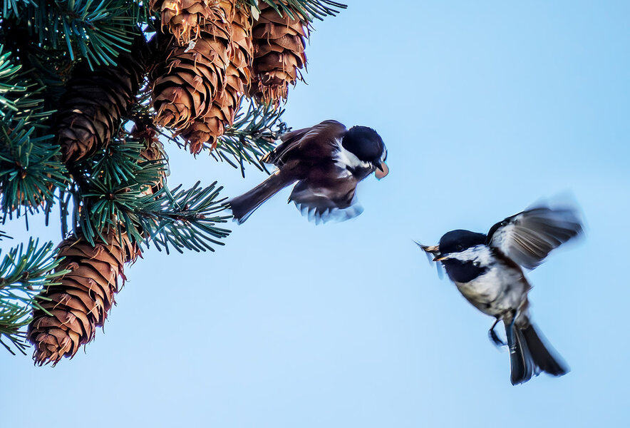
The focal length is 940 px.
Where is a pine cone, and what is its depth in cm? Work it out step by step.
Pixel: (79, 297)
Edges: (38, 364), (116, 235)
Apparent size = sqrt((116 - 38)^2 + (364 - 235)^2) = 151 px
Real size: about 9.2 cm
Distance = focal length * real size / apparent size = 940 * 9.2 / 151 = 57.3 cm
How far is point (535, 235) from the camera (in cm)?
59.3
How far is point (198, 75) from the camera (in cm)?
52.6
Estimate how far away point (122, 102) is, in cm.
57.2
